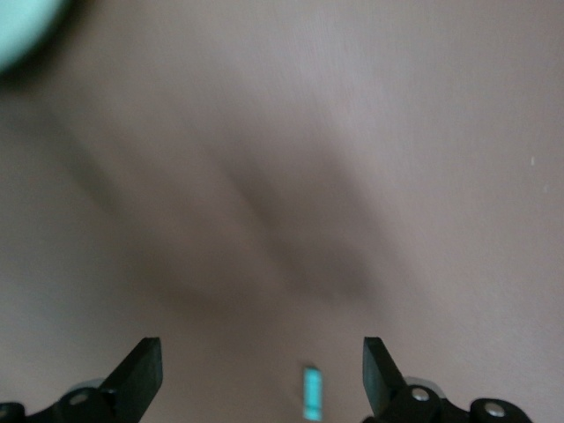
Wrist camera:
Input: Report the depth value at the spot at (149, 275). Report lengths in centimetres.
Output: roughly 22.0 centimetres
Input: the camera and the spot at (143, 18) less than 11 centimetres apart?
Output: no
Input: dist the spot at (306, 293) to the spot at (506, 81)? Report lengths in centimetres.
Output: roughly 16.3 centimetres
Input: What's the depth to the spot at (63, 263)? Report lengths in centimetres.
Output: roughly 22.2 centimetres
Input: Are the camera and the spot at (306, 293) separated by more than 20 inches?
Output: no
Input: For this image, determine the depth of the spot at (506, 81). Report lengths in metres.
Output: roughly 0.178 metres
